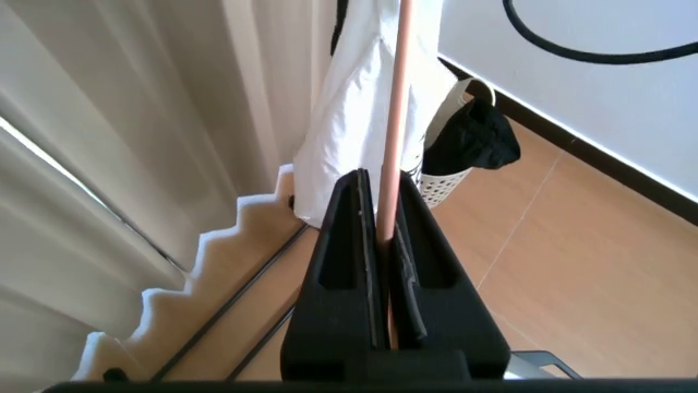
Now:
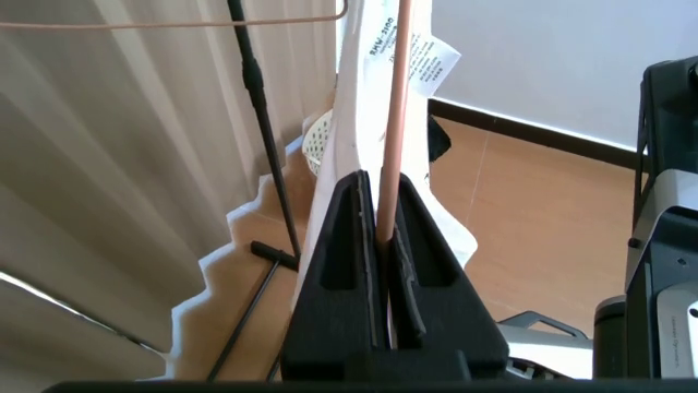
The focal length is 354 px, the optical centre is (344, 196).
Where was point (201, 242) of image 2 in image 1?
[244, 182]
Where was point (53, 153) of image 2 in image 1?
[132, 68]
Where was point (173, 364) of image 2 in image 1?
[192, 283]
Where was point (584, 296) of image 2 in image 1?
[606, 350]
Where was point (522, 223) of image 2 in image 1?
[566, 256]
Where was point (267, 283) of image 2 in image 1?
[295, 240]
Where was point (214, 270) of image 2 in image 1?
[249, 211]
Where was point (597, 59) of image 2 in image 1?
out of view
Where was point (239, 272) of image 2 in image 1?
[271, 221]
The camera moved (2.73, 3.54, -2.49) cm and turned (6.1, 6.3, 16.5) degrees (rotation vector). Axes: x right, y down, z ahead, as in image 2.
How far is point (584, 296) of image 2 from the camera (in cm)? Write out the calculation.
Same point in image 1: (606, 350)
Lens distortion: small
Corrected for the turn = (606, 350) rotated by (-6.1, -6.3, -16.5) degrees = (595, 308)
Disparity in y = 308 - 296 = 12 px
Pixels from centre = 308 - 196 = 112 px
Depth = (focal length * move down - pixels from centre * move ahead) / disparity = (354 * 3.54 - 112 * (-2.49)) / 12 = (1253.16 - (-278.88)) / 12 = 1532.04 / 12 = 127.7 cm
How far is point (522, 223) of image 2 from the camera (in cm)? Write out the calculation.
Same point in image 1: (566, 256)
Lens distortion: small
Corrected for the turn = (566, 256) rotated by (-6.1, -6.3, -16.5) degrees = (531, 232)
Disparity in x = 531 - 522 = 9 px, too small to triangulate
Depth ~ 145.3 cm
